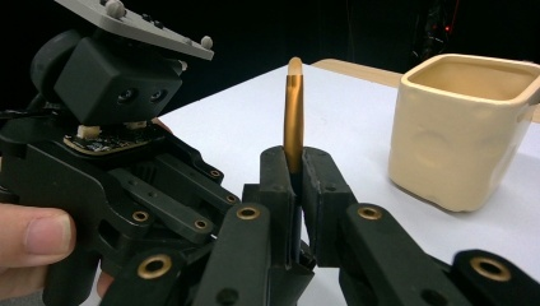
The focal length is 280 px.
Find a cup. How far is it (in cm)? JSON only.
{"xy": [465, 128], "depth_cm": 19.3}
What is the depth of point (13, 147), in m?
0.086
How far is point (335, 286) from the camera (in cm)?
20.7
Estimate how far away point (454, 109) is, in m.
0.193
